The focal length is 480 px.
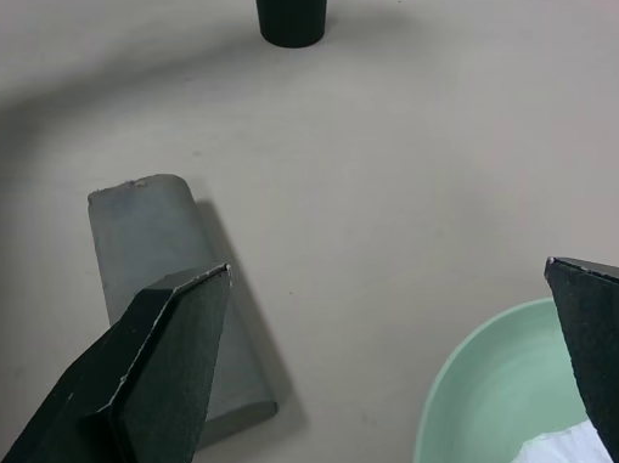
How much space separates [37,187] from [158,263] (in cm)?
12.1

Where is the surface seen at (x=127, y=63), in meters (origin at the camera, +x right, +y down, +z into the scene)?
(-0.145, -0.134, 0.386)

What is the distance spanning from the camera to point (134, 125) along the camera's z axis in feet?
1.12

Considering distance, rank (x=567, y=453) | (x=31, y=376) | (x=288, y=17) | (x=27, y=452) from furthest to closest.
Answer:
(x=288, y=17) → (x=31, y=376) → (x=567, y=453) → (x=27, y=452)

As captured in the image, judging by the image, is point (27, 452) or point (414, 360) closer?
point (27, 452)

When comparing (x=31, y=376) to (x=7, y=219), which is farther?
(x=7, y=219)

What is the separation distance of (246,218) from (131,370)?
0.23 m

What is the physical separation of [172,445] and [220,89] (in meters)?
0.33

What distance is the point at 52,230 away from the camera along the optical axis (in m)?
0.28

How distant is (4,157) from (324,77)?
231mm

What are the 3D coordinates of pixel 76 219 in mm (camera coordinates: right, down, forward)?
(-137, -7, 288)

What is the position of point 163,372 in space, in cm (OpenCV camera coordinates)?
(-2.1, 2.1, 7.2)

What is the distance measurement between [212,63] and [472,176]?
0.732 ft

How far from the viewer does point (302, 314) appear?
0.25 metres

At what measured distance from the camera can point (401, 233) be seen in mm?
281

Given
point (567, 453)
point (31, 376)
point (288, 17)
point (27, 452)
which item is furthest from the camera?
point (288, 17)

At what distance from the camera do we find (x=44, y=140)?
0.33 meters

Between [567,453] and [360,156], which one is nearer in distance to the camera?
[567,453]

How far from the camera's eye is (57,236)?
0.918 feet

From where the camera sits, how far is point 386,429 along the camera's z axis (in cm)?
21.1

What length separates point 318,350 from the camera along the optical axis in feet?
0.78

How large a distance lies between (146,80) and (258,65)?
8.7 cm

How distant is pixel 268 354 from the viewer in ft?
0.77
